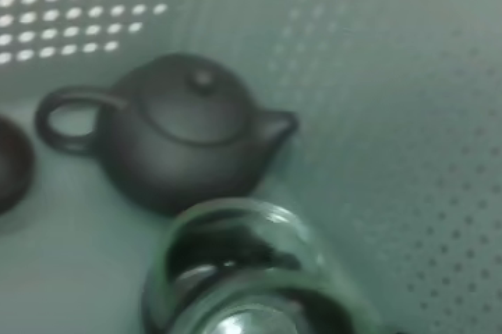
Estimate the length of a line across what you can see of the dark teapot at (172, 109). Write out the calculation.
Actual size ≈ 7.0 cm
Edges: (120, 189), (206, 59)
Size in pixels = √((206 - 120)² + (189 - 59)²) = 156 px
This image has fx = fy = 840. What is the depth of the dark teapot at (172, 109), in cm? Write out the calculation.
Distance = focal length · actual size / size in pixels = 840 · 7.0 / 156 = 37.7 cm
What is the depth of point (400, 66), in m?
0.334
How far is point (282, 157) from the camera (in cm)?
41.5
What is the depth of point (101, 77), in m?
0.393
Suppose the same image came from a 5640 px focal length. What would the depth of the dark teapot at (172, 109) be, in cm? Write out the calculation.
Distance = focal length · actual size / size in pixels = 5640 · 7.0 / 156 = 253.1 cm
